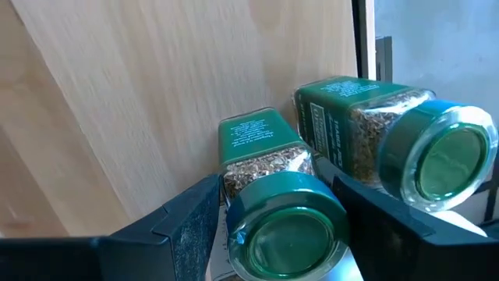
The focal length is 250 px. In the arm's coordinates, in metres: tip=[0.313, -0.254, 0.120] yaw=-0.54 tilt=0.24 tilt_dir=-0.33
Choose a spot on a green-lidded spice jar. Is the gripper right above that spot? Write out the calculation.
Green-lidded spice jar: at (286, 218)
Going straight down, the gripper lands at: (278, 184)
Gap right in the picture ≈ -0.007 m (as if seen from straight overhead; perspective puts the point's pixel right of the landing spot)
Gap up in the picture ≈ 0.003 m
Picture right, in the arm's axes = (cos(yaw), sin(yaw)) = (cos(-0.54), sin(-0.54)) = (0.858, -0.514)
Picture up, in the arm's axes = (-sin(yaw), cos(yaw)) = (0.514, 0.858)
Move = gap right × picture right + gap up × picture up = -0.007 × (0.858, -0.514) + 0.003 × (0.514, 0.858) = (-0.004, 0.006) m
Goal = tip + move = (0.313, -0.254) + (-0.004, 0.006) = (0.309, -0.248) m
Length of the move = √((-0.004)² + 0.006²) = 0.007 m
Lined up (within 0.02 m)? 0.007 < 0.02, so yes
